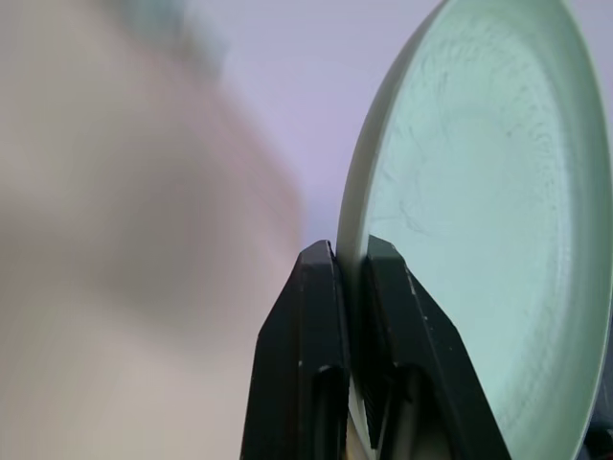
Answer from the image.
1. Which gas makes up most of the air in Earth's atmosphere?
Nitrogen
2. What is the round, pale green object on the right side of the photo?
It looks like a plate or shallow dish seen at an angle.
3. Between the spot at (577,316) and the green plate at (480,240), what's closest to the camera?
green plate at (480,240)
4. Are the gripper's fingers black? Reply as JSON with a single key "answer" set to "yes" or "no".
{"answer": "yes"}
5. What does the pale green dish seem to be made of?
Possibly plastic or glazed ceramic
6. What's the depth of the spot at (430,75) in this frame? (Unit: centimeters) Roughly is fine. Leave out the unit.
12
